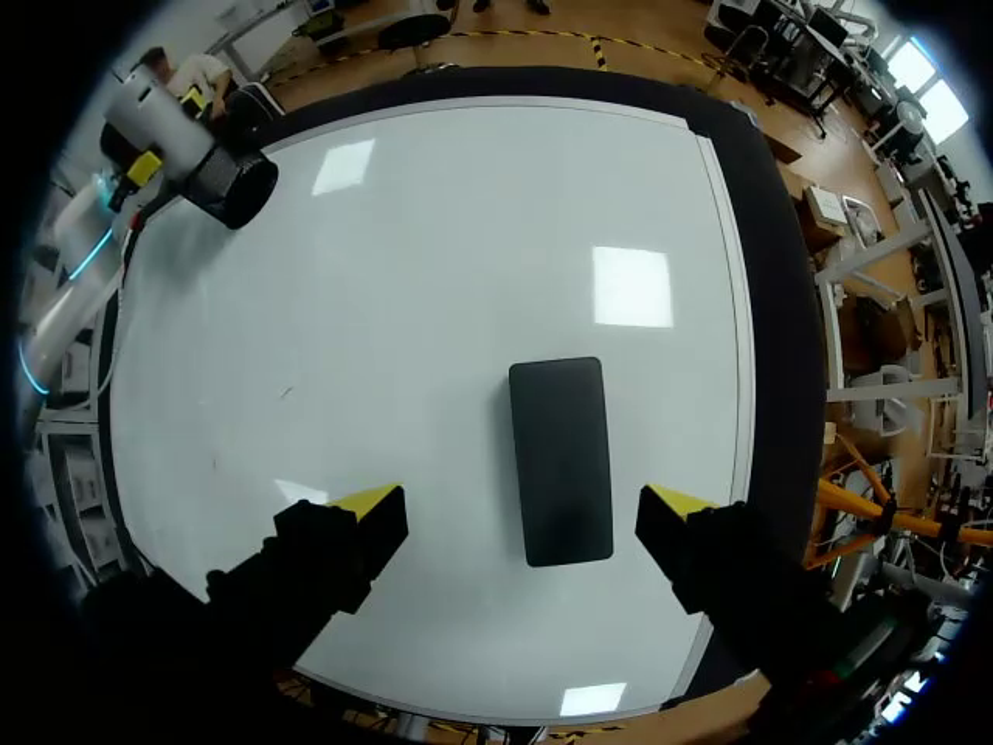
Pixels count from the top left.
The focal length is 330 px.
**To grasp the eraser @ (562,460), what opening width is needed?**
1.8 in.

**Give the depth of the eraser @ (562,460) relative to the camera.**
6.0 in.

